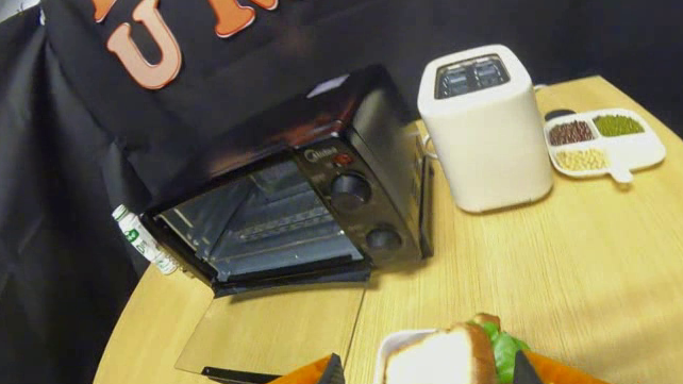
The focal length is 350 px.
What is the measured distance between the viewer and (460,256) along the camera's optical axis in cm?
34.2

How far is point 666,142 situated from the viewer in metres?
0.32

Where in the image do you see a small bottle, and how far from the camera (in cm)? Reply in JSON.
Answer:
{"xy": [143, 238], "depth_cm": 60.2}

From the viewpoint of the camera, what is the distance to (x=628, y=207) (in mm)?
281

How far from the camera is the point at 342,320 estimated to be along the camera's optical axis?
345 millimetres

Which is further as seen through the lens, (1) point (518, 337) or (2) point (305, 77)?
(2) point (305, 77)

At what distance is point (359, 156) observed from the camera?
280 millimetres

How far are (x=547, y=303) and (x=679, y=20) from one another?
27.95 inches

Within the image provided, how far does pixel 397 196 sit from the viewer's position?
1.042ft

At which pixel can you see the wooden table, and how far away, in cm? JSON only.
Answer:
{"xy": [639, 279], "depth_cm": 21.8}

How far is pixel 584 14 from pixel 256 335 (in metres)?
0.80

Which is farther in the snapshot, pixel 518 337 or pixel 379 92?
pixel 379 92

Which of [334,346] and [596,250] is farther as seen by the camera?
[334,346]

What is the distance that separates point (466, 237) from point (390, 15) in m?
0.50

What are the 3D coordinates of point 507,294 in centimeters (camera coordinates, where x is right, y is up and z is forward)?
(15.1, -10.9, 28.3)

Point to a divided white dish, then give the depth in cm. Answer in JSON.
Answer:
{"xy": [606, 144], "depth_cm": 33.9}

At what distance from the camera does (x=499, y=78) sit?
32.1 cm

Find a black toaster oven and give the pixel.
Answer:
(299, 183)

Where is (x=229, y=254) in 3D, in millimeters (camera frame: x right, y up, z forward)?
(-163, -97, 473)

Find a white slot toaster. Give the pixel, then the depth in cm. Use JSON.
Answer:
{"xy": [485, 129], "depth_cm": 30.8}

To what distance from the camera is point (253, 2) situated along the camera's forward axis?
0.62 metres

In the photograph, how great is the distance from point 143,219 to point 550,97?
653 mm
